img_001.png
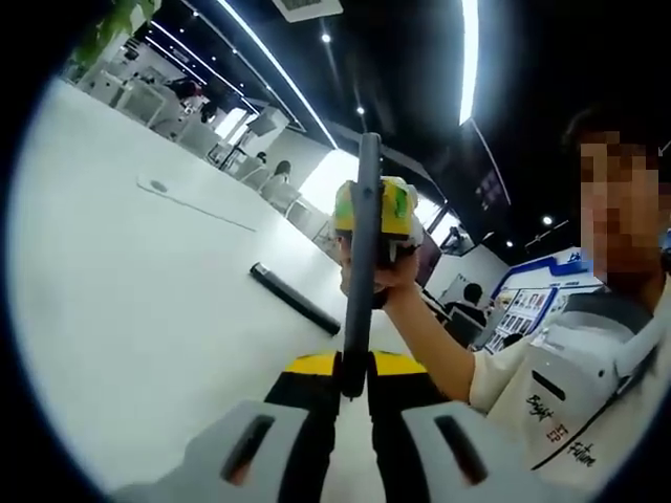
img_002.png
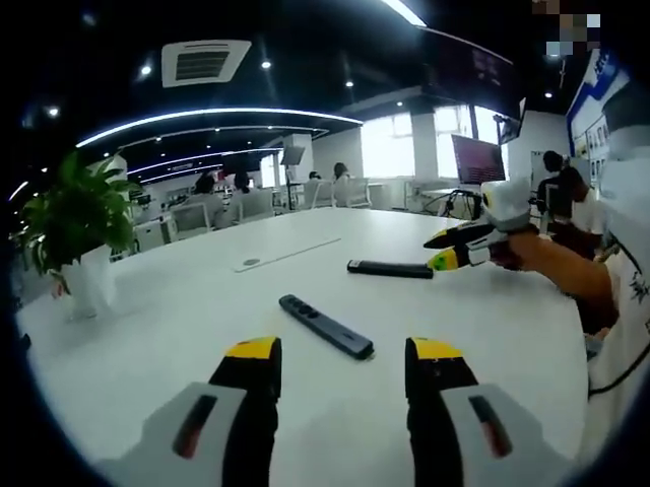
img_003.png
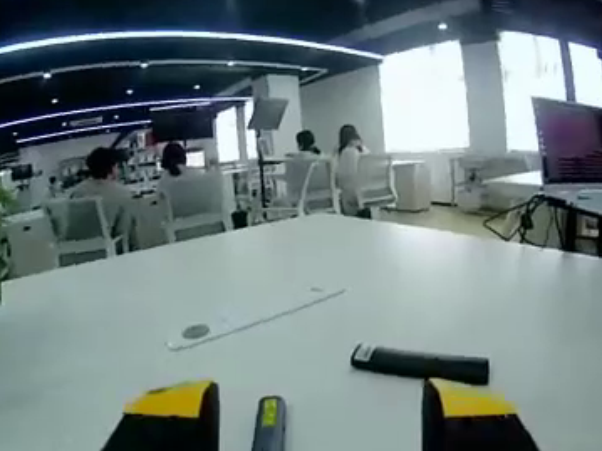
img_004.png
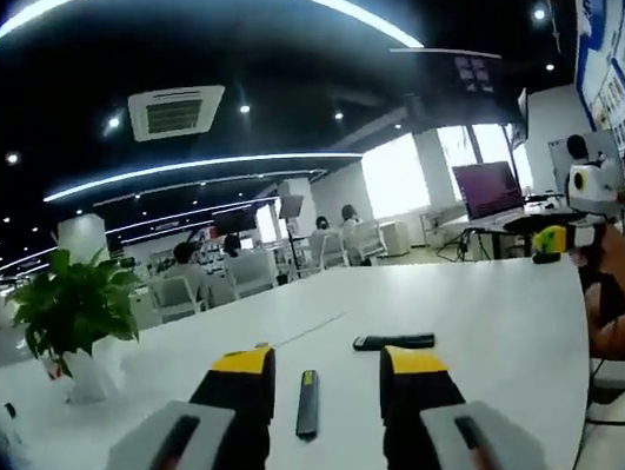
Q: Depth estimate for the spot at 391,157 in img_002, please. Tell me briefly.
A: 487.8 cm, roughly.
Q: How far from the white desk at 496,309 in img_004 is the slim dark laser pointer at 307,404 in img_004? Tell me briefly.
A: 40.0 cm or so.
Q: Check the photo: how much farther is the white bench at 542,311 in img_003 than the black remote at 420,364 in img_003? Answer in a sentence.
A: The white bench at 542,311 in img_003 sits 8.1 cm further back.
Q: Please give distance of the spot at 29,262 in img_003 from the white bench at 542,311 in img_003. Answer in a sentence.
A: I get 329.4 cm.
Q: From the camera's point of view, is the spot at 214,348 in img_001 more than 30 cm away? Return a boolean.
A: false
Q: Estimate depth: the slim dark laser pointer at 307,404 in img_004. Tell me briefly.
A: Around 27.8 cm.
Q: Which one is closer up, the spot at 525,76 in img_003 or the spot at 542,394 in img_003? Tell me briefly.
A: The spot at 542,394 in img_003.
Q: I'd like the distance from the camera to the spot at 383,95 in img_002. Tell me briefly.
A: About 373.9 cm from the camera.
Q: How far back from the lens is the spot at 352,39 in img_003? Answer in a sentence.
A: It's roughly 481.4 cm from the lens.
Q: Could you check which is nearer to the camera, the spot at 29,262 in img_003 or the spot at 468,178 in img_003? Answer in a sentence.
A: It looks like the spot at 29,262 in img_003 is nearer.
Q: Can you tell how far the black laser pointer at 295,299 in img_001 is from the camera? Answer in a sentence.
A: The depth is 28.9 cm.
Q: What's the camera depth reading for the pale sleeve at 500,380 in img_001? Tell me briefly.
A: Depth: 24.9 cm.
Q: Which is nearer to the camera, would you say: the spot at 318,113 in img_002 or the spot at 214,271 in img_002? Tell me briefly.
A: The spot at 214,271 in img_002, I think.
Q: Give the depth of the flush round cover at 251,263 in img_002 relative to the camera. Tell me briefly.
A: Estimated at 45.6 cm.
